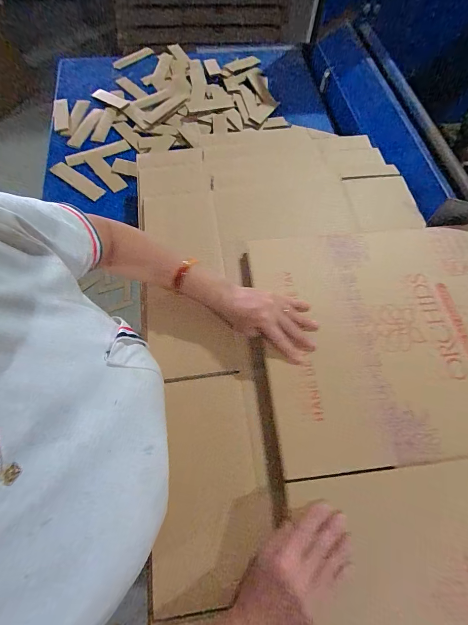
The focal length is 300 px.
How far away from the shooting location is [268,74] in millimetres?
955

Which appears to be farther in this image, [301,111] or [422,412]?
[301,111]

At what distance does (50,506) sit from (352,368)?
14.93 inches

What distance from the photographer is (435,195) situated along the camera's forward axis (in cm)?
69.4

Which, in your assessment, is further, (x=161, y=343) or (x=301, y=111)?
(x=301, y=111)

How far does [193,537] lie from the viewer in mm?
389

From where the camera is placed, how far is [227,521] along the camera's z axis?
39.1 centimetres

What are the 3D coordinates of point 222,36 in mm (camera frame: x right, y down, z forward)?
(-24, -586, 641)

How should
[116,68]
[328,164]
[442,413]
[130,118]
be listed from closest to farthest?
[442,413] → [328,164] → [130,118] → [116,68]

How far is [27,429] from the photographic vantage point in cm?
20.7

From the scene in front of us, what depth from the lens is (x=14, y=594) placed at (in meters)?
0.18

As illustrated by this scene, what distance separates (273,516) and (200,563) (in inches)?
4.10

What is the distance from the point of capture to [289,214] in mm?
584

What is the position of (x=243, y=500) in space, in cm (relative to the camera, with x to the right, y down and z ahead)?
(1.3, 24.9, 40.0)

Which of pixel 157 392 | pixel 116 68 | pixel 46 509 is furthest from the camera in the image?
pixel 116 68

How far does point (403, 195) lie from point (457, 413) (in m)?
0.44

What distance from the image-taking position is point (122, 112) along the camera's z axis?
80.9 cm

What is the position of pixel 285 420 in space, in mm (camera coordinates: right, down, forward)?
(70, 145, 406)

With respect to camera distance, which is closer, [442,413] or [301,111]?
[442,413]

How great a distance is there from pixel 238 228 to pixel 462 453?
0.48 meters

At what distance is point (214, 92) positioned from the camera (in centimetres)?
85.3

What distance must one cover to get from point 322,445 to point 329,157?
0.60m

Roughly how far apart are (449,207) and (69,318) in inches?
25.50
